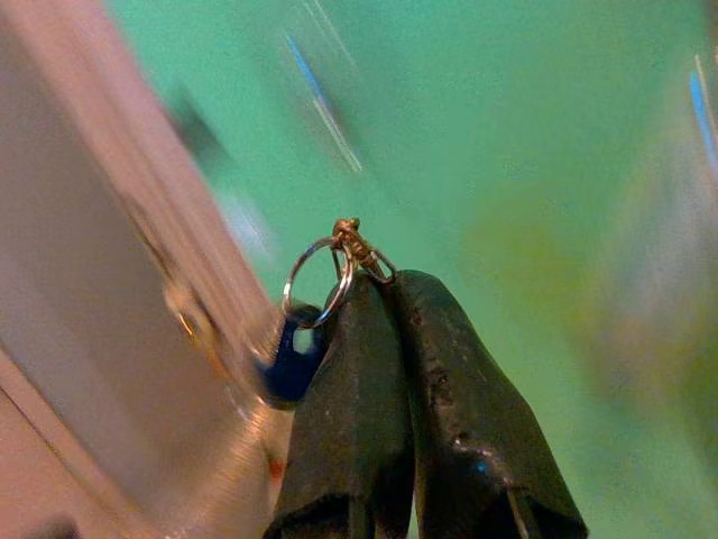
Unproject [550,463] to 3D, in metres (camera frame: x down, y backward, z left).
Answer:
(0.026, -0.060, -0.026)

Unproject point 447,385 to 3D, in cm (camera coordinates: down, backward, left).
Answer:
(1.7, -6.3, -1.2)

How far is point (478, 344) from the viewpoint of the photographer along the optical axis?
71 millimetres

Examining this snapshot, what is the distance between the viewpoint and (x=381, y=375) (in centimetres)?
6.5

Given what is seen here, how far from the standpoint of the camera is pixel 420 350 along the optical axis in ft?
0.226

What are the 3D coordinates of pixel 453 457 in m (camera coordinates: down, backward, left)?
(0.025, -0.058, -0.012)

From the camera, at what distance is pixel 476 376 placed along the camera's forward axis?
0.209 ft

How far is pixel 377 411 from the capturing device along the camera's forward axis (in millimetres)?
60

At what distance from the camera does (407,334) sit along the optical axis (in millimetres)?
74

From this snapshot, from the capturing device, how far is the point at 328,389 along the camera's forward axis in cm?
6.4

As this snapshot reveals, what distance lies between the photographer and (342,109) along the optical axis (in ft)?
0.433

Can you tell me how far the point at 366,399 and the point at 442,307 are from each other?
0.89 inches

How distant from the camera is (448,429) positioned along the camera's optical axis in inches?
2.32
